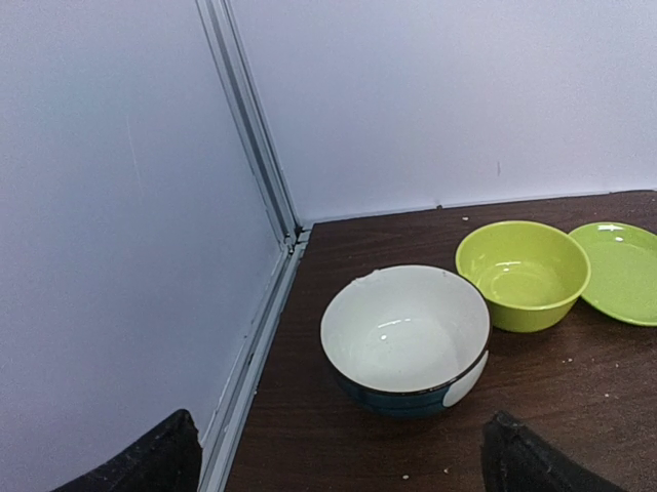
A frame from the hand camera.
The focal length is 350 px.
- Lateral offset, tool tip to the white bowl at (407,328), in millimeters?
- 51 millimetres to the right.
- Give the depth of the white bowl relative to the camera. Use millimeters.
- ~259 millimetres.
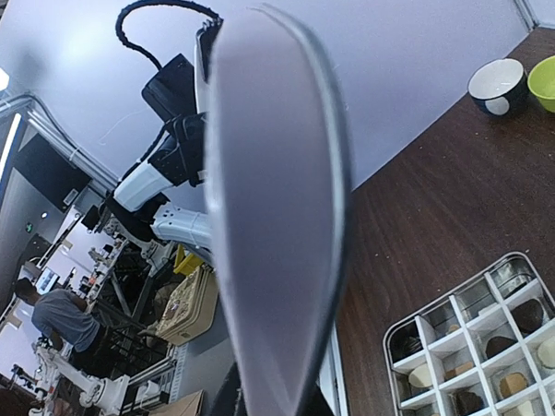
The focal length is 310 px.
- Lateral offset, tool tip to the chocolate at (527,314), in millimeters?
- 257 millimetres to the right.
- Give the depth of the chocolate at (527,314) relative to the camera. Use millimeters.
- ~218 millimetres.
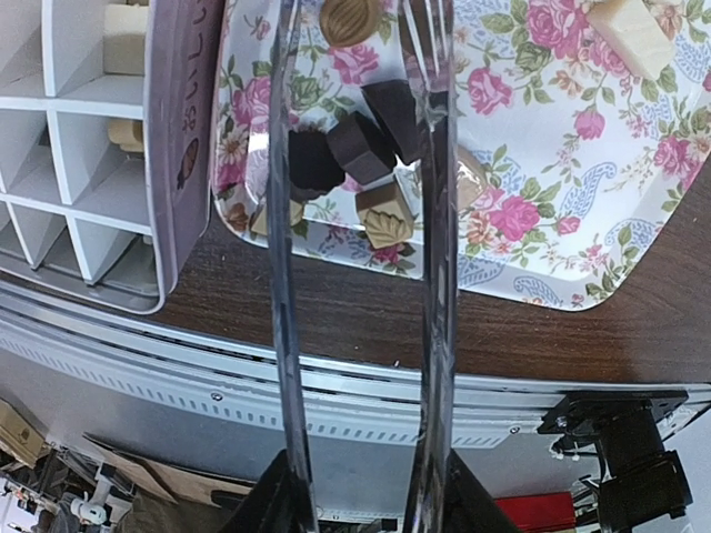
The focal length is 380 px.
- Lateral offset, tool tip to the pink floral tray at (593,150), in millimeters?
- 103 millimetres to the right.
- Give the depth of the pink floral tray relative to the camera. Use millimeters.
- ~142 millimetres.
